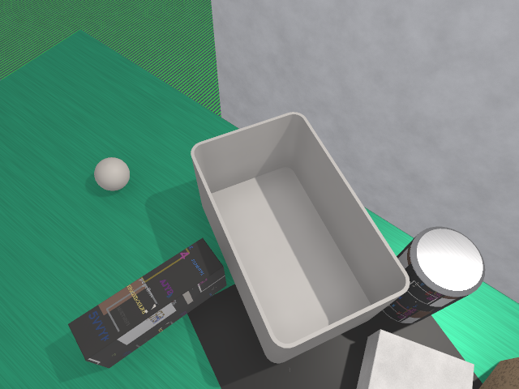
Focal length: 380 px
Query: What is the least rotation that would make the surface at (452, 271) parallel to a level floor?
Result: ~0 deg
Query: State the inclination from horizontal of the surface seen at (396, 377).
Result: ~0 deg
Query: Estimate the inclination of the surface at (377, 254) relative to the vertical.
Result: ~0 deg
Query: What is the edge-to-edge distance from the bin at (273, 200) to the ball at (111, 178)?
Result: ~10 cm
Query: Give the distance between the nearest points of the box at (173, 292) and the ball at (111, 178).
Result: ~14 cm
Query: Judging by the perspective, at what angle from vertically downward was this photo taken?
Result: ~30 deg
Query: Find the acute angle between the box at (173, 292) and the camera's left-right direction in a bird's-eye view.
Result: ~37 deg
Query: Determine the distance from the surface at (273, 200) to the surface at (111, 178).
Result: ~20 cm
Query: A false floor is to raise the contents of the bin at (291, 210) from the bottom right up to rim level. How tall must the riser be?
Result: ~11 cm
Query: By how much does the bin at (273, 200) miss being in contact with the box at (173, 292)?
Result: ~1 cm
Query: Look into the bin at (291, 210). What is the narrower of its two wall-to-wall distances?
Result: ~13 cm
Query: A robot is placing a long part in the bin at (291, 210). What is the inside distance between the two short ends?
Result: ~22 cm
